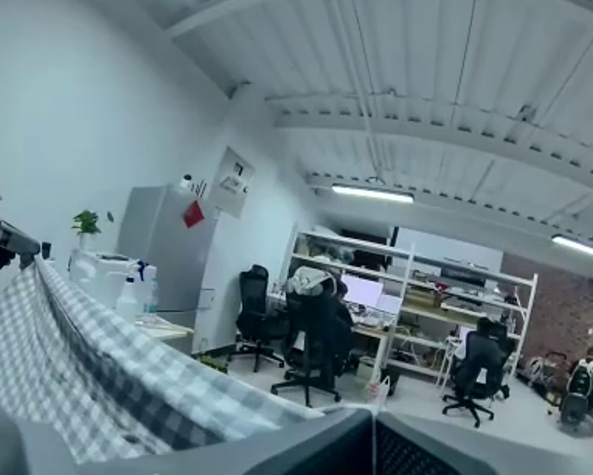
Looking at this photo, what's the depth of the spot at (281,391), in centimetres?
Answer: 192.5 cm
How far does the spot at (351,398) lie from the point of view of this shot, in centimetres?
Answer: 191.8 cm
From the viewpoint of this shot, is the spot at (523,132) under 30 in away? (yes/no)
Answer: No
